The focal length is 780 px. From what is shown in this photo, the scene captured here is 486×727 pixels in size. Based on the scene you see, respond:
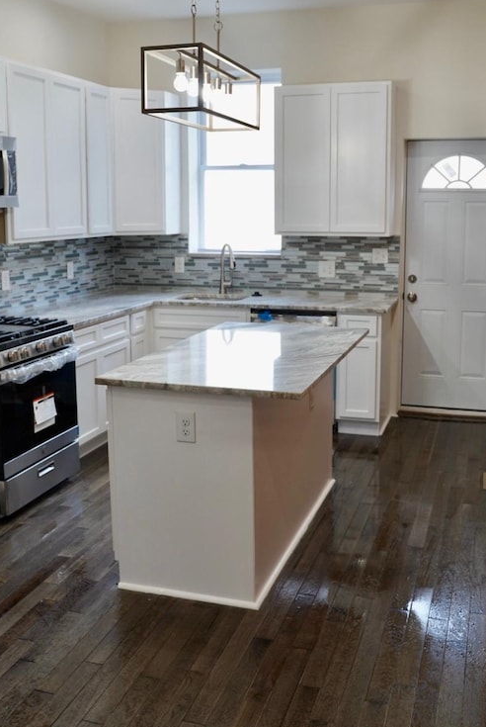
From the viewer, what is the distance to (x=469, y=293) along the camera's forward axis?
17.9 feet

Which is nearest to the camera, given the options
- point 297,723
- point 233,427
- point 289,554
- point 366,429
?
point 297,723

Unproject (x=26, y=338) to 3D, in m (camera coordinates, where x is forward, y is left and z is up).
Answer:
(3.86, 1.07, 0.12)

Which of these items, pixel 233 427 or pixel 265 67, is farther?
pixel 265 67

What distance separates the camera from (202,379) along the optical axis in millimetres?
2907

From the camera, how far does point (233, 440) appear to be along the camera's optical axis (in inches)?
115

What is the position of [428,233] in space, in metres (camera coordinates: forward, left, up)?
(5.48, -1.32, 0.92)

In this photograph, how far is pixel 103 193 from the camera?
209 inches

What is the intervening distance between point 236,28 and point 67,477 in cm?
338

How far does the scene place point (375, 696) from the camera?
8.25 ft

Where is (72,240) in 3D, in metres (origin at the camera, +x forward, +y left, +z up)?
(5.57, 1.23, 0.88)

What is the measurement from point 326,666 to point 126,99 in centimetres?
406

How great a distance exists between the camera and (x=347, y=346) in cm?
351

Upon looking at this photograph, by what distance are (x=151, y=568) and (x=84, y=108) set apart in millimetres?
3138

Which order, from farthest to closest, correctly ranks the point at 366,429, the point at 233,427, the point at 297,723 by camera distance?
1. the point at 366,429
2. the point at 233,427
3. the point at 297,723

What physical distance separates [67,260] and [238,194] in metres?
1.40

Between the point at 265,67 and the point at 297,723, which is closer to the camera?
the point at 297,723

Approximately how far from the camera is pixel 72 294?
5.56m

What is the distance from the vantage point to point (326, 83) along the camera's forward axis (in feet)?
17.4

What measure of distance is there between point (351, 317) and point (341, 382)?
448mm

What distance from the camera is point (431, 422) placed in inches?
218

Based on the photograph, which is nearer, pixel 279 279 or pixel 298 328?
pixel 298 328

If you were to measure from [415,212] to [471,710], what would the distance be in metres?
3.76
